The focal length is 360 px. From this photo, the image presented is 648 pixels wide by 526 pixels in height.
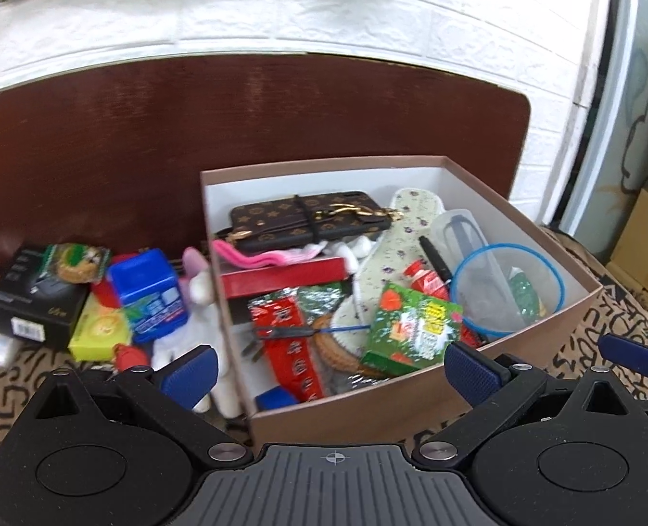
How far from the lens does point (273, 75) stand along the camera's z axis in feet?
1.027

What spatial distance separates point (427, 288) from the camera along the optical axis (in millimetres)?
273

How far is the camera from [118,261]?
345 mm

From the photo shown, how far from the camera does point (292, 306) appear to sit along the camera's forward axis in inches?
10.43

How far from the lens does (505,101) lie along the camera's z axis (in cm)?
41.9

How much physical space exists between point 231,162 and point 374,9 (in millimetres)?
238

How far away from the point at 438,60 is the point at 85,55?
41.4cm

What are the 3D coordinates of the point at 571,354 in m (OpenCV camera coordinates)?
(0.285, 0.107, 0.334)

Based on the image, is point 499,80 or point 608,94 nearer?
point 499,80

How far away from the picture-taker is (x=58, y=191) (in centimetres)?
29.0

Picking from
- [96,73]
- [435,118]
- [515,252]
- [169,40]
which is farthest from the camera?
[435,118]

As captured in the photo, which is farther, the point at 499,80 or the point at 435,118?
the point at 499,80

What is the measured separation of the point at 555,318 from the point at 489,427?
199 mm

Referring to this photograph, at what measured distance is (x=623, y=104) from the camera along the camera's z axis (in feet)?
1.873

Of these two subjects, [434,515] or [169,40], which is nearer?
[434,515]

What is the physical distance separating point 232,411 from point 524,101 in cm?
53.6

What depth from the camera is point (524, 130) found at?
46.0 cm

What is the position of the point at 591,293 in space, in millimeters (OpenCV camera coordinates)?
(222, 26, 237)

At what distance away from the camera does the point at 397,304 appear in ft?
0.777

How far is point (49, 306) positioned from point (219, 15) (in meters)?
0.322

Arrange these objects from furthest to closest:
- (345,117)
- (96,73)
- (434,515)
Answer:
(345,117), (96,73), (434,515)

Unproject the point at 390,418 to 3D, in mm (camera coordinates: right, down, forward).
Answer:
(41, 96, 205)

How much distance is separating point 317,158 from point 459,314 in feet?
0.756
